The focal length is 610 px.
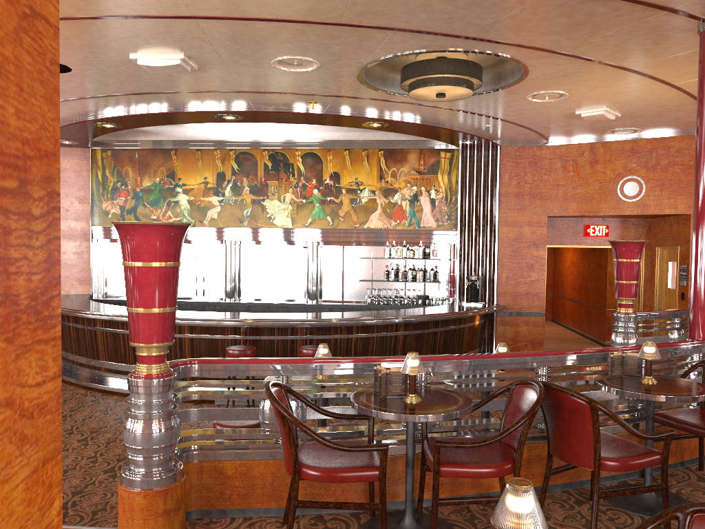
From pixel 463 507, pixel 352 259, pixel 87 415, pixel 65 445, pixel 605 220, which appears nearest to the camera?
pixel 463 507

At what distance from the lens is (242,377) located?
7.49m

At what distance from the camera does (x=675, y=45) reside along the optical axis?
5.02 metres

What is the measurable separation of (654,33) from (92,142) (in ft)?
29.1

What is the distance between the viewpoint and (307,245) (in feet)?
33.8

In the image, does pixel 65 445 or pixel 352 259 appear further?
pixel 352 259

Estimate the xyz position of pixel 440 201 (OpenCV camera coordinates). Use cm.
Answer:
(146, -118, 1006)

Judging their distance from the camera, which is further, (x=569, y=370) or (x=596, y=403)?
(x=569, y=370)

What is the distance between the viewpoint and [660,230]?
31.5 feet

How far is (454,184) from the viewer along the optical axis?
32.9ft

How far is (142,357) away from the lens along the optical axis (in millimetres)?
3043

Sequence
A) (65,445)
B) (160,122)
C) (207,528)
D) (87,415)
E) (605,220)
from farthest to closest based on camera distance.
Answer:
(605,220)
(160,122)
(87,415)
(65,445)
(207,528)

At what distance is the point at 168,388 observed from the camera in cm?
306

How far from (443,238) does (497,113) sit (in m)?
2.83

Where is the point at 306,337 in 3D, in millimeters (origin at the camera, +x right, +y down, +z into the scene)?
(-571, 796, 7498)

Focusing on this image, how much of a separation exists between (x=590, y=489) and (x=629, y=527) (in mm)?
374

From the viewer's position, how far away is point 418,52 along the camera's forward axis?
5.26 m

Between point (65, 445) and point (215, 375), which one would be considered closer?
point (215, 375)

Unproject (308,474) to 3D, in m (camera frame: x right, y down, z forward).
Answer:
(-0.21, 0.97, 2.93)

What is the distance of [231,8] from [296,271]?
6.42 meters

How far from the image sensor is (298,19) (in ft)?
14.9

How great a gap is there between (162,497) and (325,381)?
106cm

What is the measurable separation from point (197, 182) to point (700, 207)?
7.91 m
